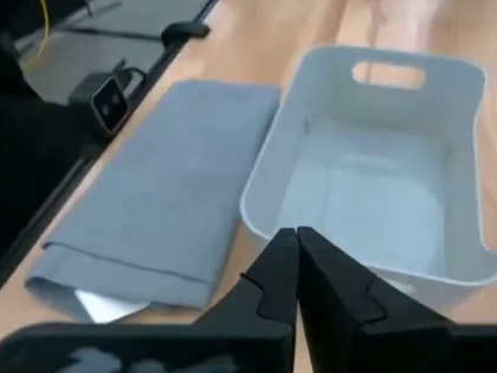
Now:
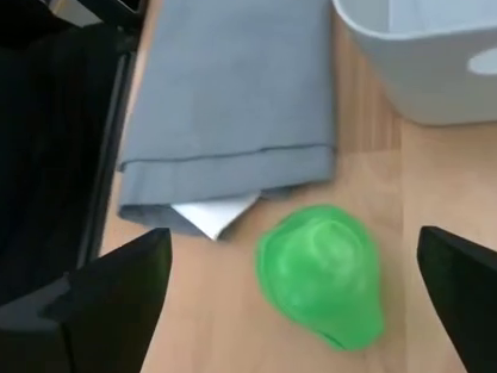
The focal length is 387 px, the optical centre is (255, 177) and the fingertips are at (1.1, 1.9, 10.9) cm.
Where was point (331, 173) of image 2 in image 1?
[206, 305]
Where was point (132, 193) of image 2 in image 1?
[48, 270]
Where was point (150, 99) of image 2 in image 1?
[94, 202]
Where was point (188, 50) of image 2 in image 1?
[138, 178]
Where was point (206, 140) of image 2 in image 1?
[125, 249]
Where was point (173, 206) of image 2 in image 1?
[76, 291]
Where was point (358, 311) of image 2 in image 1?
out of view
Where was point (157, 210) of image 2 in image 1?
[58, 289]
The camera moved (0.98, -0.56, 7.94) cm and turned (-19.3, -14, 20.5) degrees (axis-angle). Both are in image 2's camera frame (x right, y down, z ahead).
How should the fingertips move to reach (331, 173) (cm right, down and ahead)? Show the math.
Same point in image 1: (206, 305)
Lens distortion: small
Without the rotation = (206, 305) rotated by (19.3, 14, -20.5) degrees = (323, 165)
Shift in x = 323 − 331 = -8 px, too small to triangulate
Depth by eye ≈ 18.9 cm
Right of the camera = (x − centre x) × depth / focal length = (331 − 255) × 18.9 / 387 = 3.7 cm
Down from the camera = (y − centre y) × depth / focal length = (173 − 177) × 18.9 / 387 = -0.2 cm
Offset = (right, down, depth) − fingertips = (3.7, -0.2, 18.9) − (1.1, 1.9, 10.9) = (2.6, -2.1, 8.0) cm
Would the fingertips close on that exact spot? no
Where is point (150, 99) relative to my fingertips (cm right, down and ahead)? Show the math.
Same point in image 1: (94, 202)
Lens distortion: small
Without the rotation = (94, 202) rotated by (19.3, 14, -20.5) degrees = (189, 111)
Shift in x = 189 − 150 = 39 px
Pixels from centre = 189 − 255 = -66 px
Depth = (focal length × move right − pixels from centre × move ahead) / shift = (387 × 0.98 − (-66) × 7.94) / 39 = (379.26 − (-524.04)) / 39 = 903.3 / 39 = 23.2 cm
Right of the camera = (x − centre x) × depth / focal length = (150 − 255) × 23.2 / 387 = -6.3 cm
Down from the camera = (y − centre y) × depth / focal length = (99 − 177) × 23.2 / 387 = -4.7 cm
Offset = (right, down, depth) − fingertips = (-6.3, -4.7, 23.2) − (1.1, 1.9, 10.9) = (-7.4, -6.6, 12.3) cm
Would the fingertips close on that exact spot? no
